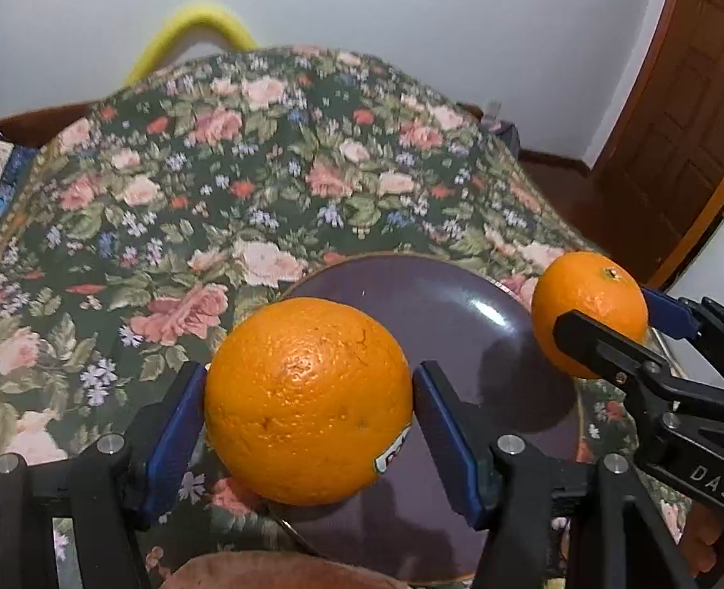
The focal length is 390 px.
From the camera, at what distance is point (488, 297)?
24.6 cm

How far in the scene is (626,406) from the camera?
0.119 m

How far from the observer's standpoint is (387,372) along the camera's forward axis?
4.20 inches

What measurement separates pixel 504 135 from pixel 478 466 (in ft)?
5.094

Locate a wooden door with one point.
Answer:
(706, 117)

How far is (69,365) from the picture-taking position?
159 mm

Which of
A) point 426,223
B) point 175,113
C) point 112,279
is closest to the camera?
point 112,279

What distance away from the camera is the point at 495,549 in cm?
5.3

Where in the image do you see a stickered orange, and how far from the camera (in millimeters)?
(306, 398), 93 millimeters

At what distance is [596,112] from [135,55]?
7.449 feet

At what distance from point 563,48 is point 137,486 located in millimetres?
2014

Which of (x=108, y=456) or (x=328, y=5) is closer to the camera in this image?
(x=108, y=456)

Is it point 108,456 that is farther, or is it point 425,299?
point 425,299

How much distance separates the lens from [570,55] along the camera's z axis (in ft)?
4.548

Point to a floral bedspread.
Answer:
(250, 167)

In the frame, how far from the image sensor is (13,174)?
472mm

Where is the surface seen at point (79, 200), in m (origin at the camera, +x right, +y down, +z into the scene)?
(-0.268, -0.088, 0.286)

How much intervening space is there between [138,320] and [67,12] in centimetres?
130.5

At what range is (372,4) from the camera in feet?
3.466

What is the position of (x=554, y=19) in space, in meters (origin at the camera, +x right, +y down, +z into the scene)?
(0.907, -1.174, 1.215)
